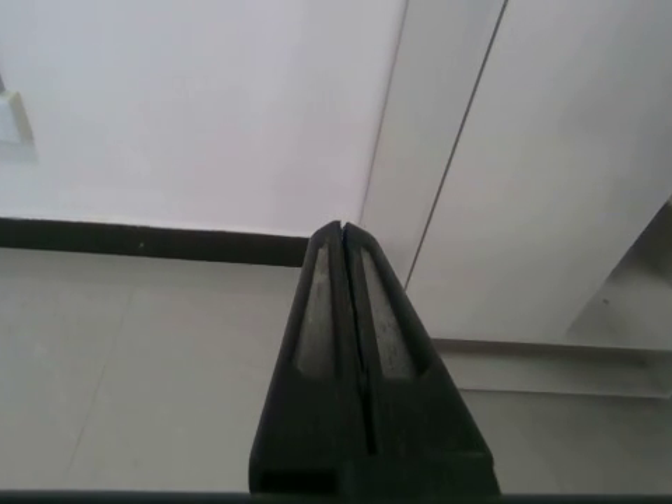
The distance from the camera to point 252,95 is 0.643 m.
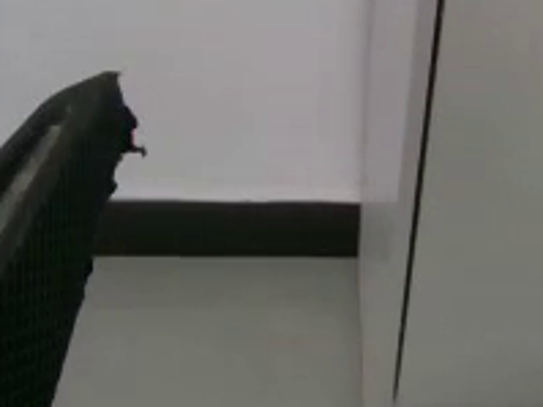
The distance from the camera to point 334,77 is 0.724 m.
